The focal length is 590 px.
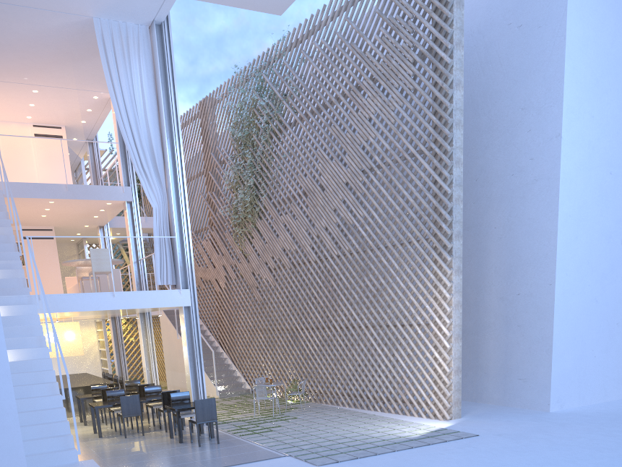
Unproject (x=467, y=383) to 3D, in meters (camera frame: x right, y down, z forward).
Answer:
(1.79, 1.63, 6.73)

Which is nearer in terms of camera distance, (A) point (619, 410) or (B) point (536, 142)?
(A) point (619, 410)

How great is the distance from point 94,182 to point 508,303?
6.34m

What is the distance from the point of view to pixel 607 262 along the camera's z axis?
246 inches

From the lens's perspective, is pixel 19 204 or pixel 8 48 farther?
pixel 19 204

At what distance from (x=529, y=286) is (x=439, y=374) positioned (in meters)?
1.25

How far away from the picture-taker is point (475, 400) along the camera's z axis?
6586 mm

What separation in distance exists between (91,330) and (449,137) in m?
7.65

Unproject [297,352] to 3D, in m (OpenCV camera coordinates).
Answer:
(-0.16, 1.43, 7.57)

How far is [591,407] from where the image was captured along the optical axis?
231 inches

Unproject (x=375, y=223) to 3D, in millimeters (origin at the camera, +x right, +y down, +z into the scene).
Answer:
(651, -68, 6541)

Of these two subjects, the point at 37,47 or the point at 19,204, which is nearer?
the point at 37,47

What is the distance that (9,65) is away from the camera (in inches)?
278

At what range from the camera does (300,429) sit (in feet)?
18.0

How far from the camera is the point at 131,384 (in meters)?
7.21

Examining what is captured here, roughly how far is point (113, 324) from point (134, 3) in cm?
479

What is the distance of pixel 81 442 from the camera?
5.41 metres

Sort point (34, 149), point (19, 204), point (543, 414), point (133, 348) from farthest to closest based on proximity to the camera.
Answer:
point (133, 348) > point (34, 149) > point (19, 204) > point (543, 414)

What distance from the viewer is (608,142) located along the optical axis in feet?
20.8

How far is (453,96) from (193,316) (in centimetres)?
304

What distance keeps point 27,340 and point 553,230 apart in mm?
4798

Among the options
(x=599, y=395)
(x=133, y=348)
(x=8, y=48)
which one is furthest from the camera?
(x=133, y=348)

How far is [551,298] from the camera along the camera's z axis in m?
5.89
